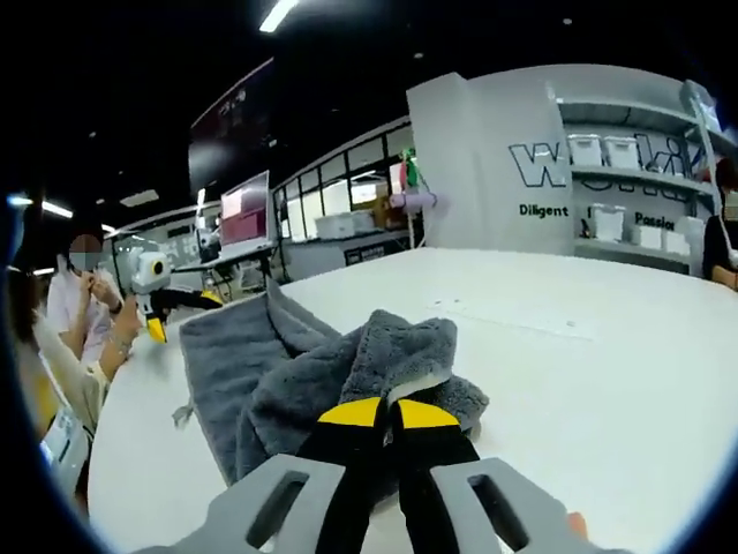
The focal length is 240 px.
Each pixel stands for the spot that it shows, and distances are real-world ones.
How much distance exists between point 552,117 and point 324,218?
8.702 ft

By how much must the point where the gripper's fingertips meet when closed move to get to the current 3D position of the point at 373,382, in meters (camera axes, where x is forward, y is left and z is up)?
(0.006, 0.017, 0.001)

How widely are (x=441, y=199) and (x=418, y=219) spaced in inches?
14.97

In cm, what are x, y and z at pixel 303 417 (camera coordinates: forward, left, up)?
(14.8, 5.5, -9.1)

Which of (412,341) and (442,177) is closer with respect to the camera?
(412,341)

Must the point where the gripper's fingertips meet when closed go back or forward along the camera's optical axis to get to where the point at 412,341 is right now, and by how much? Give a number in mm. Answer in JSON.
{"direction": "forward", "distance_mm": 24}

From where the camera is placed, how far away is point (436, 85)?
2.082m

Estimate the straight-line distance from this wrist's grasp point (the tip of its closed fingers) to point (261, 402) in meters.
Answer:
0.103

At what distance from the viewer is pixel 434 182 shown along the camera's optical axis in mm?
2534

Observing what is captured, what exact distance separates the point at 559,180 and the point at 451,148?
47.87 inches

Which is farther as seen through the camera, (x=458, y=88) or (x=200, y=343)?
(x=458, y=88)

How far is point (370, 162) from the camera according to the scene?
3.994 meters

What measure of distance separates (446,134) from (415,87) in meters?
0.821

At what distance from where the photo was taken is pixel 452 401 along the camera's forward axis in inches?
5.53

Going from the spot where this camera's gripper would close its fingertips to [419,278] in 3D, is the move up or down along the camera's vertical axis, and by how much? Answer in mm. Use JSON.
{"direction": "up", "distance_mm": 77}

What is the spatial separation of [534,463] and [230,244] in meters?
1.056

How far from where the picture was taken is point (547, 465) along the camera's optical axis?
0.339 feet

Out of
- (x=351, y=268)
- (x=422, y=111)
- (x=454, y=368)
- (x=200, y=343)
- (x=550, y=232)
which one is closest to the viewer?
(x=454, y=368)

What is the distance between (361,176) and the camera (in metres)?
4.233

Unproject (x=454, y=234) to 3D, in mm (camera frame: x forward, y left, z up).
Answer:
(2581, -801, 583)

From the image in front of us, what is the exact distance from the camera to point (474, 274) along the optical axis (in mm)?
596

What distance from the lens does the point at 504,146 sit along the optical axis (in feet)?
6.502

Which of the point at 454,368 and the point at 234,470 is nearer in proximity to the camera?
the point at 234,470

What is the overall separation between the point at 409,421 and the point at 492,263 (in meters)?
0.695

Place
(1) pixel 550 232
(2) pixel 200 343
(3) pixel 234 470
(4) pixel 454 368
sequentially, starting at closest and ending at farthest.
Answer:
(3) pixel 234 470 → (4) pixel 454 368 → (2) pixel 200 343 → (1) pixel 550 232

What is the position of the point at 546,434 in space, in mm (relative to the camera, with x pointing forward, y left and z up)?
(130, -125, -112)

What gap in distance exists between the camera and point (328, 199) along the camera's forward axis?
5.139 m
